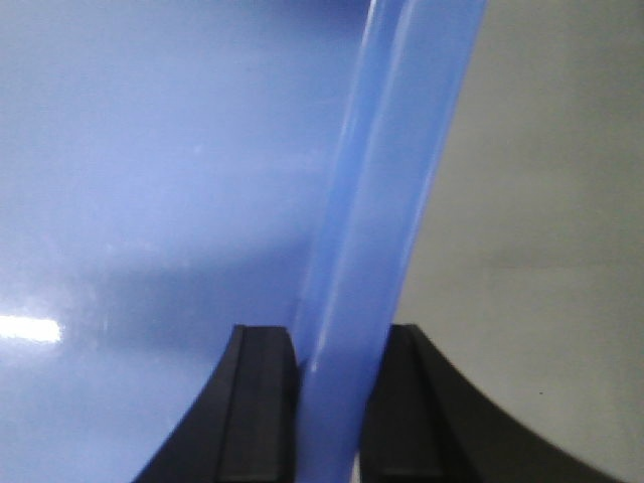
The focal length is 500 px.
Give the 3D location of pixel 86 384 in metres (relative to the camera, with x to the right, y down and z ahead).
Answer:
(-0.072, 0.049, 0.154)

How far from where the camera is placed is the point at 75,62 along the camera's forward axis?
0.477 ft

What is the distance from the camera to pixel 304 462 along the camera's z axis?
0.303 ft

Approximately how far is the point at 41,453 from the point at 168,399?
4.4 cm

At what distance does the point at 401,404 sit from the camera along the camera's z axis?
0.272ft

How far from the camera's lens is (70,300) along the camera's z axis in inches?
5.95

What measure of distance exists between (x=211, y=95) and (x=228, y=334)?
0.073 meters

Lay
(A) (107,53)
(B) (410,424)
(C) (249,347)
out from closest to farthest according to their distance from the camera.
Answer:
(B) (410,424) → (C) (249,347) → (A) (107,53)

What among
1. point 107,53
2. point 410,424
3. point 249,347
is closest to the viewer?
point 410,424

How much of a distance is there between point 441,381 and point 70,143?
124 millimetres

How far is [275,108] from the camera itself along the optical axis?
14.6cm

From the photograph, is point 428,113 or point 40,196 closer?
point 428,113

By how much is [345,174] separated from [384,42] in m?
0.037

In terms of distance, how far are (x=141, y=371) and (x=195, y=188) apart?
59 millimetres

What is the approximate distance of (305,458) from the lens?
9.2 cm

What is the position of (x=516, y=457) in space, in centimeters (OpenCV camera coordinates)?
(2.5, 3.0, 6.4)

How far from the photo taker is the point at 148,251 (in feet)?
0.493

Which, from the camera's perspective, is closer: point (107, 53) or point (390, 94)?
point (390, 94)

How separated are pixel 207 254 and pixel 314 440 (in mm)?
75

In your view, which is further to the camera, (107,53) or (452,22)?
(107,53)

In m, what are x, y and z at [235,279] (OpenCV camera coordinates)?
(-0.026, 0.017, 0.152)

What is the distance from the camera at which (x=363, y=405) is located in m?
0.091

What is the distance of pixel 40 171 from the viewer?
14.9cm
